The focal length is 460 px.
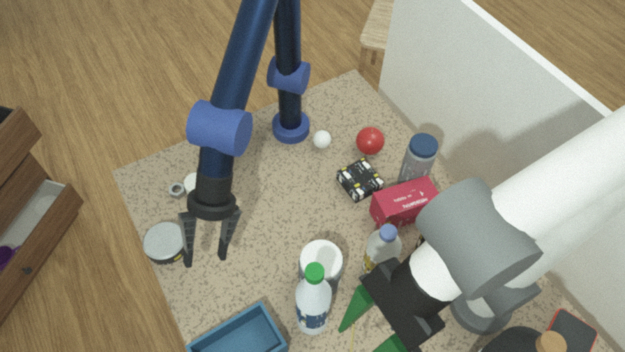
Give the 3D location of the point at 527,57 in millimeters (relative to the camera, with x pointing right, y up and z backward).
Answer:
(407, 224, -878)

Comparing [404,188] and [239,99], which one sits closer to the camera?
[239,99]

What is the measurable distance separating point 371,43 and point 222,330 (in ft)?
5.110

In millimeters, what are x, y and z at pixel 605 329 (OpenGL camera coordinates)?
(633, -331, -1004)

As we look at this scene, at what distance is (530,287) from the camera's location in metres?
0.740

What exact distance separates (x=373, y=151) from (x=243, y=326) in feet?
1.555

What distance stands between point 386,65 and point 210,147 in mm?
790

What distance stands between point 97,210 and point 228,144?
1.680 m

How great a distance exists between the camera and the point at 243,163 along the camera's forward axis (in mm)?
1081

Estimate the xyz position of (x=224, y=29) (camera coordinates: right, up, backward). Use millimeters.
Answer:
(-528, 881, -2800)

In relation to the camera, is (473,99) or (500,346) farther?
(473,99)

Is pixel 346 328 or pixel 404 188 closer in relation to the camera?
pixel 346 328

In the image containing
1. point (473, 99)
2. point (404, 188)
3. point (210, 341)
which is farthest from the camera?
point (473, 99)

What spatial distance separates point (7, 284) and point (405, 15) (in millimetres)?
1593

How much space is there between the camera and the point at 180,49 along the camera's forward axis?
2.697 metres

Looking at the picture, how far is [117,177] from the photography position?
41.52 inches

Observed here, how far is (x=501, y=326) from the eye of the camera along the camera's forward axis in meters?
0.844

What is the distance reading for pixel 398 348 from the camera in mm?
548

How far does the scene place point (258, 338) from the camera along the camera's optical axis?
33.71 inches

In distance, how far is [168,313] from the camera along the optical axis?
183.3 centimetres

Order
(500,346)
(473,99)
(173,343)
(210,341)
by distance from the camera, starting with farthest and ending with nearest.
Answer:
(173,343)
(473,99)
(210,341)
(500,346)

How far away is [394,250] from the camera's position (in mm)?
821

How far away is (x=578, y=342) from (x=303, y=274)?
52.2cm
